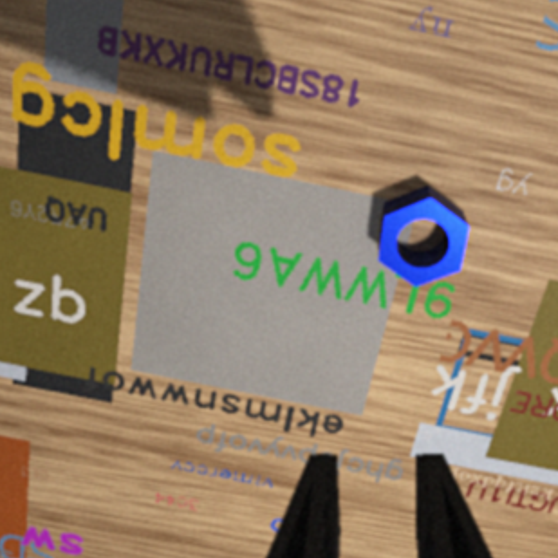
Question: Is the spot at [530, 374] set back farther from the camera than the spot at [107, 497]?
Answer: No

Question: Distance of the nut @ [428, 259] relative to the spot at [528, 416] (cm)? No need to be exact. Leave out the unit.
Answer: 8

Question: What's the spatial distance between the spot at [497, 199] and the spot at [300, 208] (cm)? No need to be exact. Leave out the unit.
Answer: 6

